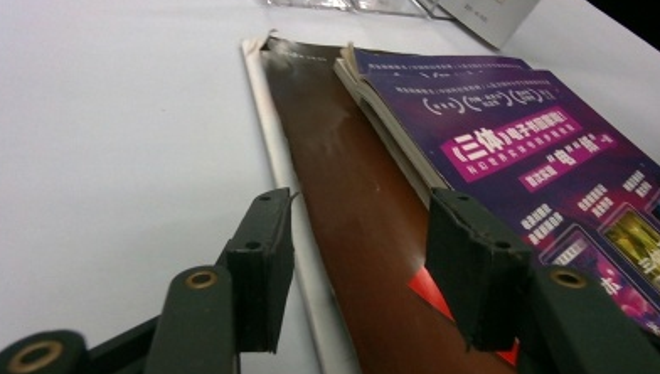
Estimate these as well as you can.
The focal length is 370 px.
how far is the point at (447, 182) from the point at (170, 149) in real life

I get 5.0in.

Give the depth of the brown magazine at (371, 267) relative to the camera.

That's 6.0in.

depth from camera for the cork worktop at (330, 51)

I can't tell, because I don't see any cork worktop.

